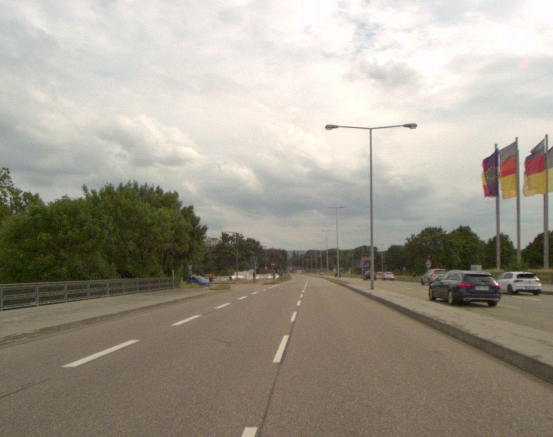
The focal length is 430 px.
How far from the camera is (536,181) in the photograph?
59901 millimetres

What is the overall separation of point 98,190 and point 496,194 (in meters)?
54.0

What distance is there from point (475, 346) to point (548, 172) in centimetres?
6575

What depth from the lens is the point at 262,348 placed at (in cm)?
904

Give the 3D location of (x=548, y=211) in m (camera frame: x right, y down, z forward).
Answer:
(37.21, -0.82, 58.93)

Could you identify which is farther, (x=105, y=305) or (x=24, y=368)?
(x=105, y=305)

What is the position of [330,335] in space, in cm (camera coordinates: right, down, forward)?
(138, 297, 1063)

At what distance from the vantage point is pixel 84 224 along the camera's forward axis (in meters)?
28.3

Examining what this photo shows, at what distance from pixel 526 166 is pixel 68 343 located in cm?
7104

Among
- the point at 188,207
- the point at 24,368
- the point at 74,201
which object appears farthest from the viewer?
the point at 188,207

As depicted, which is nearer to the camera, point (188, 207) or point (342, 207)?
point (188, 207)

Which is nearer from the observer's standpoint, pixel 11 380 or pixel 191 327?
pixel 11 380

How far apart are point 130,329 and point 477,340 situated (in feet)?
33.0

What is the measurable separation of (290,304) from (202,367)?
12.8 meters

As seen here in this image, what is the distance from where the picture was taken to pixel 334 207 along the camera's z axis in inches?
2377

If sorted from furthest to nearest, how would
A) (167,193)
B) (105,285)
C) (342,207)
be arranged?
(342,207), (167,193), (105,285)

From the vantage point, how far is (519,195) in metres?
60.3

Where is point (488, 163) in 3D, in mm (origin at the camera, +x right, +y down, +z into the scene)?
(31168, -7851, 64221)

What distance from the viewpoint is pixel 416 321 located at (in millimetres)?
11886

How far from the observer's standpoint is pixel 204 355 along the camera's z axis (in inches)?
338

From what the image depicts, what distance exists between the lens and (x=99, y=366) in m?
7.90

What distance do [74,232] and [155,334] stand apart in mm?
18540

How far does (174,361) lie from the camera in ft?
26.5
